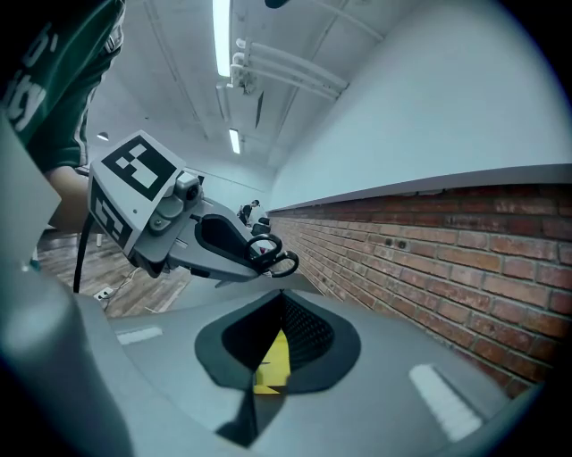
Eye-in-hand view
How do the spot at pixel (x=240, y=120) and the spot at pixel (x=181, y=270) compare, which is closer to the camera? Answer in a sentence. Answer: Between the spot at pixel (x=240, y=120) and the spot at pixel (x=181, y=270), the one closer to the camera is the spot at pixel (x=181, y=270).
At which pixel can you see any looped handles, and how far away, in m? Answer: (x=273, y=255), 0.15 m
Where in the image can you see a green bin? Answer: I can't tell, because I don't see any green bin.
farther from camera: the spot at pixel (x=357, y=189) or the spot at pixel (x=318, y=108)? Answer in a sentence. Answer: When the spot at pixel (x=357, y=189) and the spot at pixel (x=318, y=108) are compared by camera distance, the farther is the spot at pixel (x=318, y=108).
